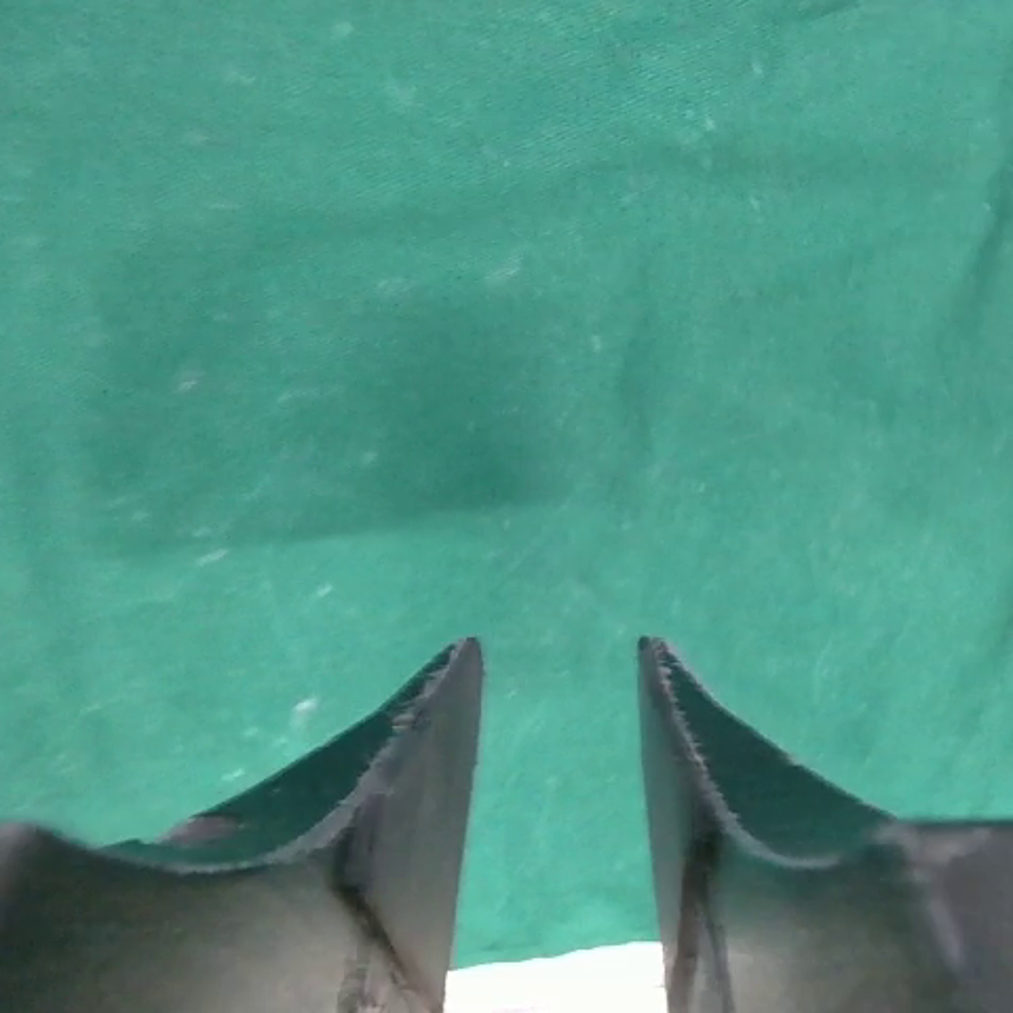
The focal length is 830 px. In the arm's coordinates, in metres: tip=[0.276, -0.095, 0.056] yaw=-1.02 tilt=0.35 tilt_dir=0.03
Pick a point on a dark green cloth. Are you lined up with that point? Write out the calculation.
Dark green cloth: pixel (361, 336)
Where the gripper would land: (534, 529)
Gap right in the picture ≈ -0.031 m
Gap up in the picture ≈ 0.046 m
Picture right, in the arm's axes = (cos(yaw), sin(yaw)) = (cos(-1.02), sin(-1.02)) = (0.523, -0.852)
Picture up, in the arm's axes = (-sin(yaw), cos(yaw)) = (0.852, 0.523)
Move = gap right * picture right + gap up * picture up = -0.031 * (0.523, -0.852) + 0.046 * (0.852, 0.523) = (0.023, 0.050) m
New position = tip + move = (0.276, -0.095) + (0.023, 0.050) = (0.299, -0.045) m
Length of the move = sqrt(0.023^2 + 0.050^2) = 0.055 m
Lined up (within 0.02 m)? 0.055 >= 0.02, so no
